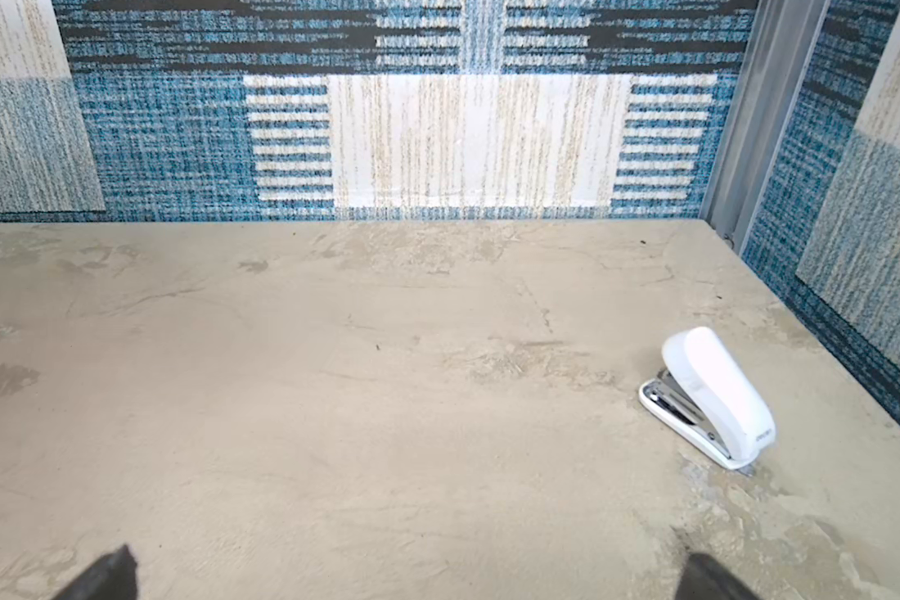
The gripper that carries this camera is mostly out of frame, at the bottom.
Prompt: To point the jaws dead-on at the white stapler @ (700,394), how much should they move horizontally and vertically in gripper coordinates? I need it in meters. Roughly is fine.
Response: right by 0.14, down by 0.08

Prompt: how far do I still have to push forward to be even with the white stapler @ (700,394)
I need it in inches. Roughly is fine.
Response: 6

